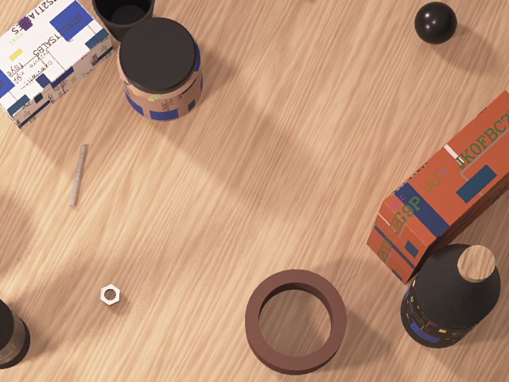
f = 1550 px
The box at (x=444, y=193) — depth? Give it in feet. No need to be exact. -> 5 ft
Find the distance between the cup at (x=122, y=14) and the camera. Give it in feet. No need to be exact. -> 6 ft
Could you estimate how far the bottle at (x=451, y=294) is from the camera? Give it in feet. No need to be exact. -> 5 ft
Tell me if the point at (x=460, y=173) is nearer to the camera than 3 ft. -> no
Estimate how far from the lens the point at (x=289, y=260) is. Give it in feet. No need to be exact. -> 5 ft
